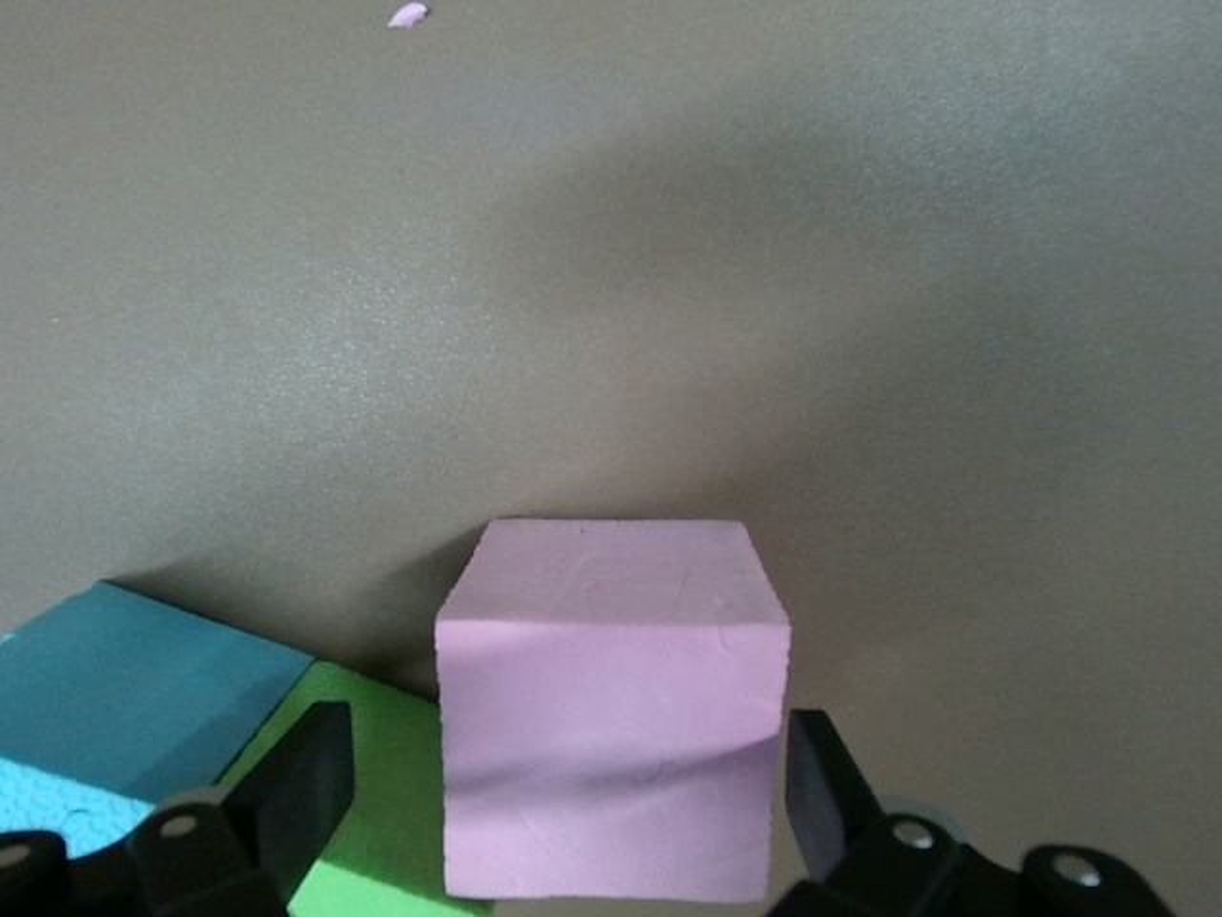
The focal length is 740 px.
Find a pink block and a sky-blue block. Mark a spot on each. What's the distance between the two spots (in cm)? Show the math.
Pink block: at (611, 734), depth ~ 13.6 cm
Sky-blue block: at (117, 698), depth ~ 15.7 cm
Offset across the image ~ 10.6 cm
Depth offset = 15.7 - 13.6 = 2.1 cm
Total distance = sqrt(offset across the image**2 + depth offset**2) = sqrt(10.6**2 + 2.1**2) = 10.8 cm
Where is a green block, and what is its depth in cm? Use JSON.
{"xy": [382, 820], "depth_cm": 15.6}
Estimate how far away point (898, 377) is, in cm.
18.0
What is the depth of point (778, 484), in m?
0.186
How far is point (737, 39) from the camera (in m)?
0.163
